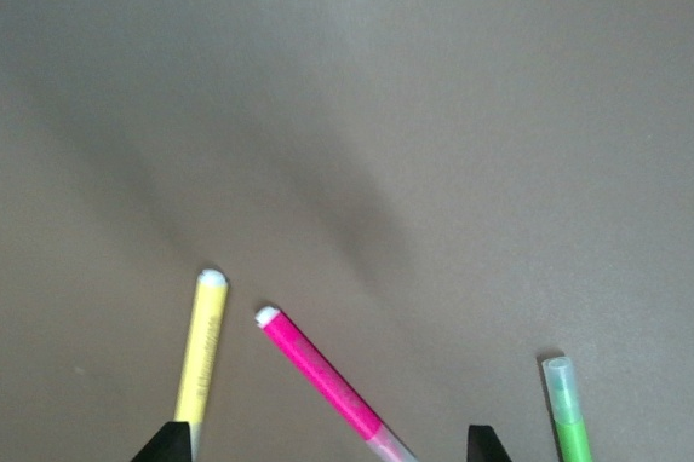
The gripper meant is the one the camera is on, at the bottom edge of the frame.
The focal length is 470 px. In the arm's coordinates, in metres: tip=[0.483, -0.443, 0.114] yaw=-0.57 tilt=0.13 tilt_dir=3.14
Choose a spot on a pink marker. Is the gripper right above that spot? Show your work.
Pink marker: pixel (276, 324)
Where the gripper would land: (363, 351)
Error right in the image ≈ -0.048 m
Error up in the image ≈ 0.018 m
Image right, in the arm's axes = (cos(yaw), sin(yaw)) = (cos(-0.57), sin(-0.57)) = (0.842, -0.540)
Image up, in the arm's axes = (-sin(yaw), cos(yaw)) = (0.540, 0.842)
Move = error right · image right + error up · image up = -0.048 · (0.842, -0.540) + 0.018 · (0.540, 0.842) = (-0.031, 0.041) m
Goal = tip + move = (0.483, -0.443) + (-0.031, 0.041) = (0.452, -0.402) m
Distance to move = √((-0.031)² + 0.041²) = 0.051 m
Lined up (within 0.02 m)? 0.051 ≥ 0.02, so no
